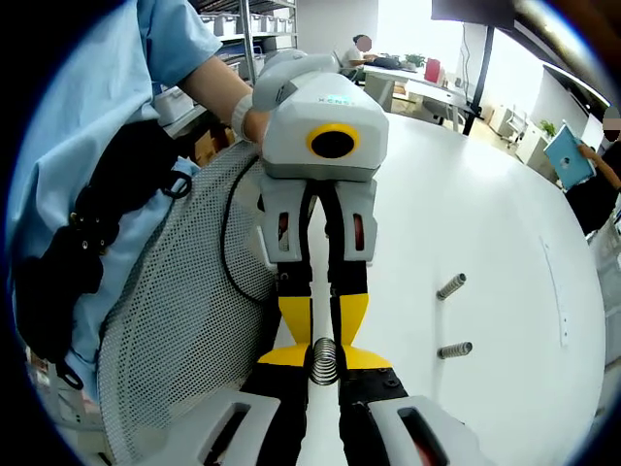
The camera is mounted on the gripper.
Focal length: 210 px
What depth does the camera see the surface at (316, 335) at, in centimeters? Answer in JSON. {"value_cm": 22.8}
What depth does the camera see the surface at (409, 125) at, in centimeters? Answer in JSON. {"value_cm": 53.6}
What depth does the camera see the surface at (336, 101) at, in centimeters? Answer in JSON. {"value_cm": 7.8}
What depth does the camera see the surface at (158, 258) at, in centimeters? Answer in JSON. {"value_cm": 15.5}
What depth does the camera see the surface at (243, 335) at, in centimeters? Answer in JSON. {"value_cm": 23.3}
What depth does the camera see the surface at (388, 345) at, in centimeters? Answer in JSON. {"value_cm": 21.8}
